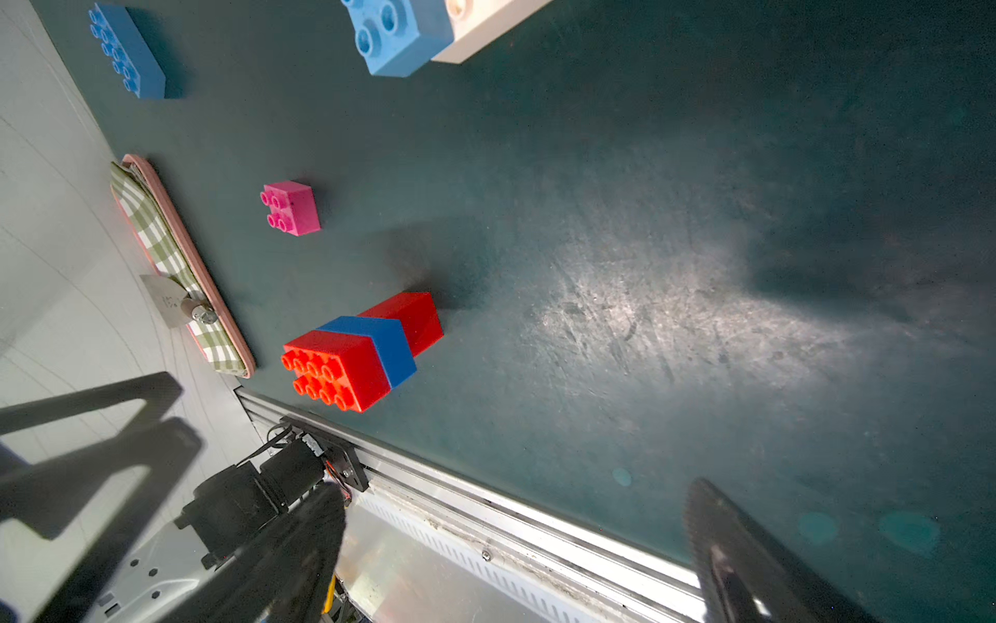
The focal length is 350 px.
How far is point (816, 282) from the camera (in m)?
0.120
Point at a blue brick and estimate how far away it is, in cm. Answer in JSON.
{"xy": [402, 29], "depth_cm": 12.5}
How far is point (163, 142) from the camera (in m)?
0.406
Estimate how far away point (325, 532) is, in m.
0.089
